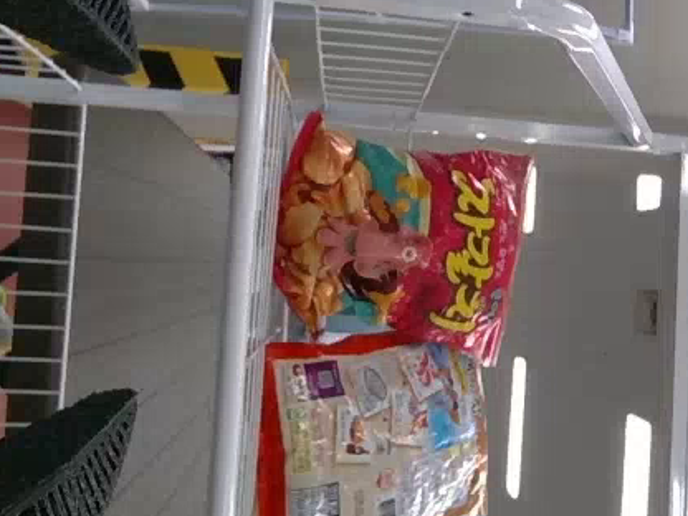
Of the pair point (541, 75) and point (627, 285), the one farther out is point (627, 285).
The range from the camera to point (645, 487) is two hundred forty-two centimetres.
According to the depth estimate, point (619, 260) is two hundred forty-three centimetres from the camera.
